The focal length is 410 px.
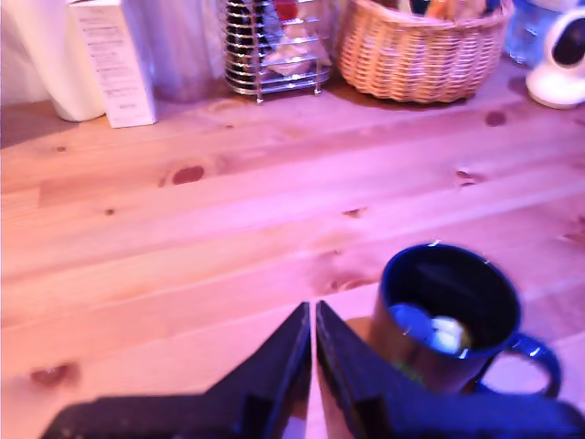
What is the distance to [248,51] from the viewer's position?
517 mm

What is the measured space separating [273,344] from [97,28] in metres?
0.441

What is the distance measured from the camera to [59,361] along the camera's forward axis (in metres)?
0.306

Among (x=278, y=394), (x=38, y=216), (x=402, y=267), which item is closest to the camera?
(x=278, y=394)

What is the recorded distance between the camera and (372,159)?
0.485 metres

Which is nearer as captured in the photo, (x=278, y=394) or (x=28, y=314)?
(x=278, y=394)

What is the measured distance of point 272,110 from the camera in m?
0.557

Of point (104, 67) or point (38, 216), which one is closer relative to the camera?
point (38, 216)

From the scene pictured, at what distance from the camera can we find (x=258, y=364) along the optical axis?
91 millimetres

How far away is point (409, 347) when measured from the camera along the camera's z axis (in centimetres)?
22.9

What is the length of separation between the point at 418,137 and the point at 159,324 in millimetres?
371

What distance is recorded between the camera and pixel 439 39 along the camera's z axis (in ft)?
1.595

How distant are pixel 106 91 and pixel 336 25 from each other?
30.2cm

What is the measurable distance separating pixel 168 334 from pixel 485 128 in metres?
0.452

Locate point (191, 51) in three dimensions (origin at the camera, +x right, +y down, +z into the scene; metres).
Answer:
(-0.124, -0.210, 0.521)

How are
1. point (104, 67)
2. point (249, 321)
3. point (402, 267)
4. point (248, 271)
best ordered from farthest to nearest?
point (104, 67), point (248, 271), point (249, 321), point (402, 267)

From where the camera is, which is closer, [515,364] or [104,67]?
[515,364]

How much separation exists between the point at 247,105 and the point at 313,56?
0.355ft

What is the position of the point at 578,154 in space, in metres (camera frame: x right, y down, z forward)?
(0.341, -0.078, 0.496)

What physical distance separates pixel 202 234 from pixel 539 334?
0.297 metres

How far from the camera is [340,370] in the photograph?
0.287ft

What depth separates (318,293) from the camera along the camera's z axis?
35.1 cm

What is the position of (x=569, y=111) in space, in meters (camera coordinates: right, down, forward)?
(0.377, -0.148, 0.565)
